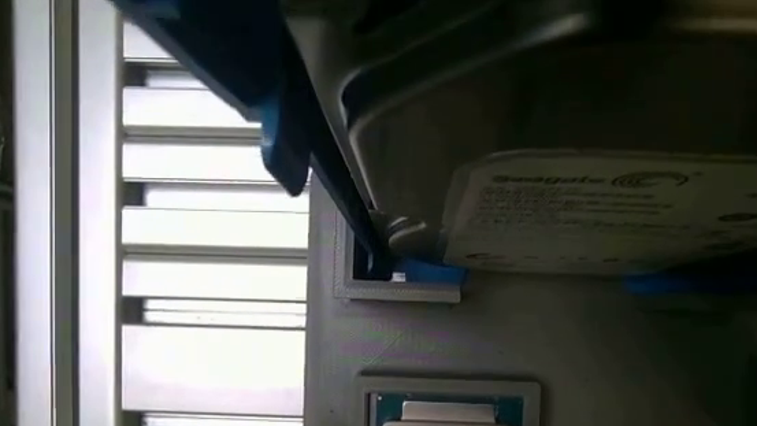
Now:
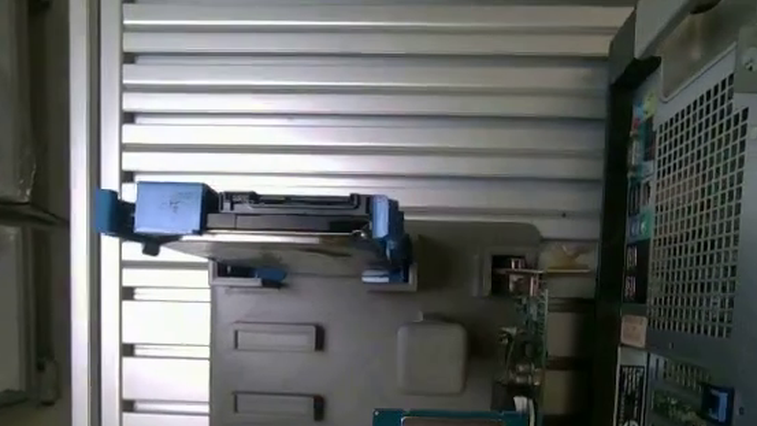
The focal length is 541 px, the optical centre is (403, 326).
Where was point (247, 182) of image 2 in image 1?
hidden
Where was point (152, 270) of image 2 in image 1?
[182, 267]
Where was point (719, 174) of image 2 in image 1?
out of view
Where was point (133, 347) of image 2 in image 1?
[142, 419]
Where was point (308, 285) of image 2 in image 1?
[511, 299]
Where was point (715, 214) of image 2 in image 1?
out of view
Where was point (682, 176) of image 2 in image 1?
out of view
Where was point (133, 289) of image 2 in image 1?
[143, 305]
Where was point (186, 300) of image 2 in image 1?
[251, 327]
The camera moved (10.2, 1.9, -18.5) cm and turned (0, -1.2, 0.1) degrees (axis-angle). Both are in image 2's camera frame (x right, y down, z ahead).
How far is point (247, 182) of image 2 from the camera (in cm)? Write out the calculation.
Match in image 1: hidden, so can't triangulate
Depth ~ 36.6 cm
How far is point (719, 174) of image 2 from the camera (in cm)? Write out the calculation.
Match in image 1: out of view, so can't triangulate
Depth ~ 22.7 cm
